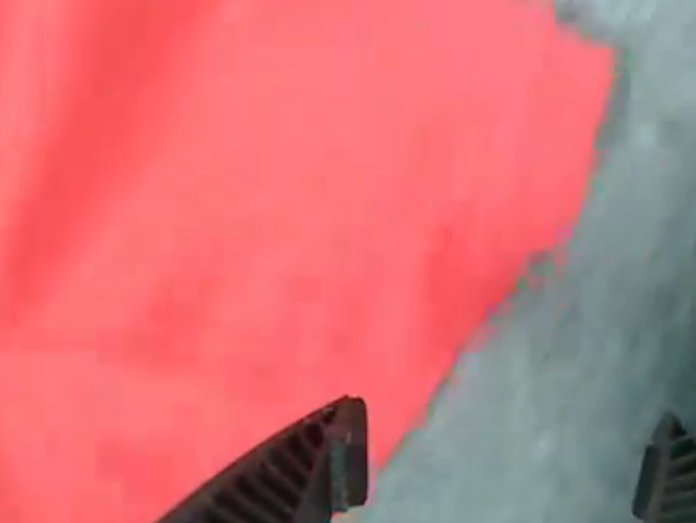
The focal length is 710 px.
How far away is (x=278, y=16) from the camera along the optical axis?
0.629ft

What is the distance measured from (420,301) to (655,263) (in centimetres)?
7.1

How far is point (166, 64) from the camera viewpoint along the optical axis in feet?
0.630

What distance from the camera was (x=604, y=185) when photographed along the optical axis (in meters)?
0.202

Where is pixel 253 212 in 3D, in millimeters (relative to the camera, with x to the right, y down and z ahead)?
(-25, -13, 198)

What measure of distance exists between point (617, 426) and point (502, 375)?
41 mm

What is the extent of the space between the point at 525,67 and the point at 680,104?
1.85 inches

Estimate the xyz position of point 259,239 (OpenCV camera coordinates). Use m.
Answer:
(-0.024, -0.006, 0.199)

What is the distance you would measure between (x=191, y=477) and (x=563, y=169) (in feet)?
0.450

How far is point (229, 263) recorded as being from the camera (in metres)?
0.199

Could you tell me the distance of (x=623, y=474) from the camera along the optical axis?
8.38 inches

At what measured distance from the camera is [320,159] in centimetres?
19.7

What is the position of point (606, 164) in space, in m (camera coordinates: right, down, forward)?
(0.074, -0.028, 0.201)

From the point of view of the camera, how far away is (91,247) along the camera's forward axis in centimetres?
19.7

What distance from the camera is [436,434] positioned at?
0.208 metres

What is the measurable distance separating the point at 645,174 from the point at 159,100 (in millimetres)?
135

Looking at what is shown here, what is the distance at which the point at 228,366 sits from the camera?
202mm

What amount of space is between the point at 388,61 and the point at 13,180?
0.332ft
